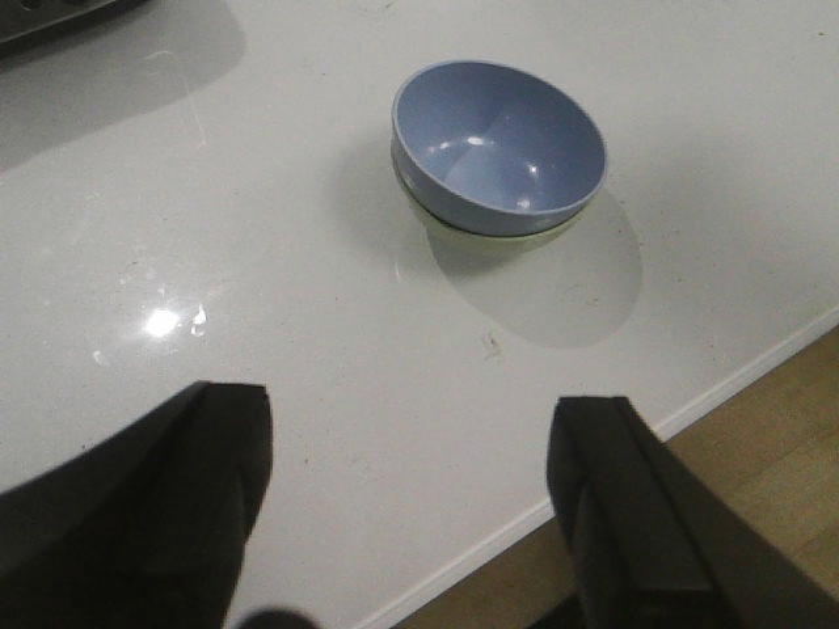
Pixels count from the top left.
(1) Does the blue bowl surpass 50 mm in width?
Solution: yes
(2) What depth does the camera see the blue bowl at? Roughly is fine. Answer in a sentence.
Solution: The blue bowl sits about 447 mm away.
